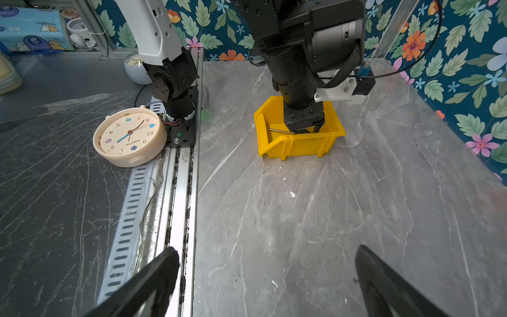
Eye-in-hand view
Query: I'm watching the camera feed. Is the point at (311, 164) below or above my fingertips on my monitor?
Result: above
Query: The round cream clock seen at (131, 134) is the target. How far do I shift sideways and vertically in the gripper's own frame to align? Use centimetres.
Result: 27.5 centimetres to the left / 5.0 centimetres down
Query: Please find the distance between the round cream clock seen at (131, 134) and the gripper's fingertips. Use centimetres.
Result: 40.4 centimetres
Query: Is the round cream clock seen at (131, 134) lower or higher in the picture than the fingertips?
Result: higher
